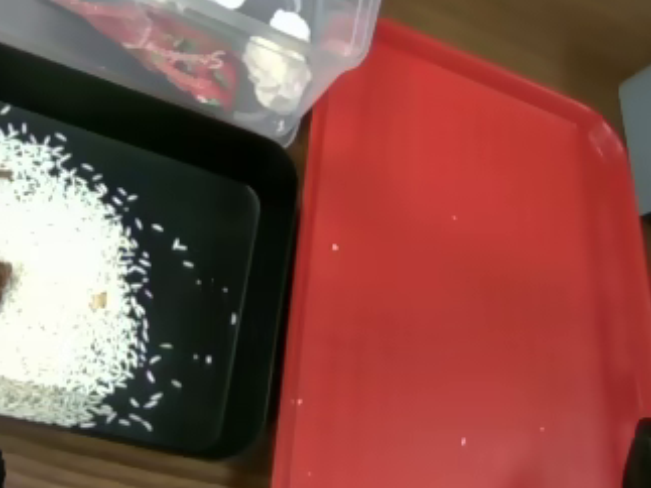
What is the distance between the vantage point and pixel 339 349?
0.395 m

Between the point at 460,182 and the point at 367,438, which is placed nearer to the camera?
the point at 367,438

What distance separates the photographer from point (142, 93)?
0.364 m

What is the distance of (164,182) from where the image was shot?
390 mm

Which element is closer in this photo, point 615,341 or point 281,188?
point 281,188

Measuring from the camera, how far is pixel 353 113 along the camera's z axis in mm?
477

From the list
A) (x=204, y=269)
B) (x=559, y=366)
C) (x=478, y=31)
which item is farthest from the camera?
(x=478, y=31)

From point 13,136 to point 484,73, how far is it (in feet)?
1.211

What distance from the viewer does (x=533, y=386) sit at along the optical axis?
0.447 m

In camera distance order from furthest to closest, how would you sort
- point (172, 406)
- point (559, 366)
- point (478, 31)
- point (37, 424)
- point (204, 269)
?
point (478, 31) > point (559, 366) > point (204, 269) > point (172, 406) > point (37, 424)

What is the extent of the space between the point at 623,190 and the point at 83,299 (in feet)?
1.470

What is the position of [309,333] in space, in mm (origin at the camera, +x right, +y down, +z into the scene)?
(-10, 53, 391)

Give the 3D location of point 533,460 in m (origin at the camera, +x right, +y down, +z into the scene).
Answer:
(0.132, 0.138, 0.423)

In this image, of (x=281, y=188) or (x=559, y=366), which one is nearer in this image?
(x=281, y=188)

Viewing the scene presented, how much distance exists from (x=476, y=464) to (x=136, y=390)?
8.26 inches

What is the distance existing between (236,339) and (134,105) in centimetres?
14.5

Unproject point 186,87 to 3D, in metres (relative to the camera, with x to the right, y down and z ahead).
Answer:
(-0.088, -0.099, 0.409)

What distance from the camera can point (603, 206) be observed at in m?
0.554

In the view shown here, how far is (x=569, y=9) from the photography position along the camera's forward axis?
2.185ft

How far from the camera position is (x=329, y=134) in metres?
0.458

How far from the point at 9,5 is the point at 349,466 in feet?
1.075

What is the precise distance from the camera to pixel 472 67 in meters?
0.540

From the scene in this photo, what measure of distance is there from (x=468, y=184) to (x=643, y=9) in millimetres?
397
